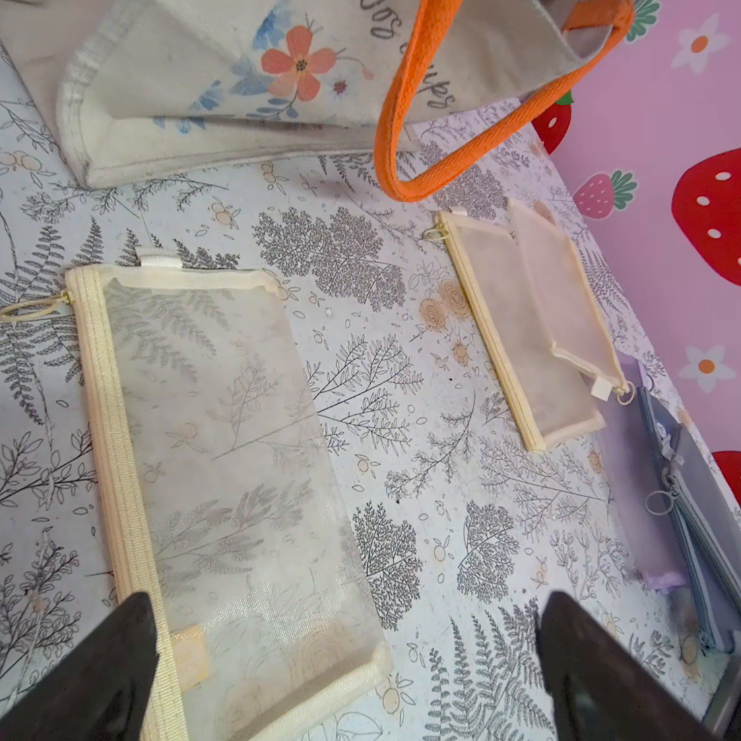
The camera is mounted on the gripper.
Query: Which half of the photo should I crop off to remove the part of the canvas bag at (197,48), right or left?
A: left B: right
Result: A: left
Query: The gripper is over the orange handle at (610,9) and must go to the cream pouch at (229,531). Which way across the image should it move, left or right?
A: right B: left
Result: B: left
